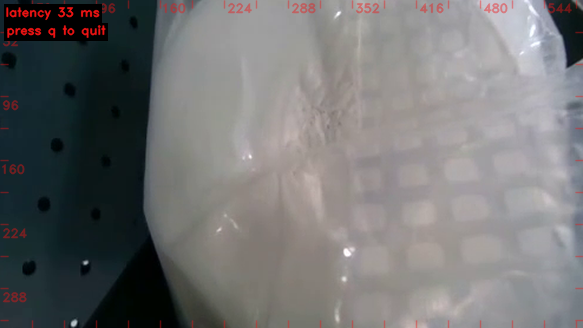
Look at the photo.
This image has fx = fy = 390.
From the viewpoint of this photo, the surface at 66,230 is one hundred seventy-five millimetres away.
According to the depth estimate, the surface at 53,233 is one hundred seventy millimetres from the camera.
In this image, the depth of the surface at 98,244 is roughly one hundred eighty-nine millimetres.
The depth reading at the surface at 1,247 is one hundred fifty millimetres.
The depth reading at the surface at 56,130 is one hundred seventy-four millimetres.
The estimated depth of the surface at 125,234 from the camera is two hundred three millimetres.
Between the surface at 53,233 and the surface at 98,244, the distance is twenty-three millimetres.
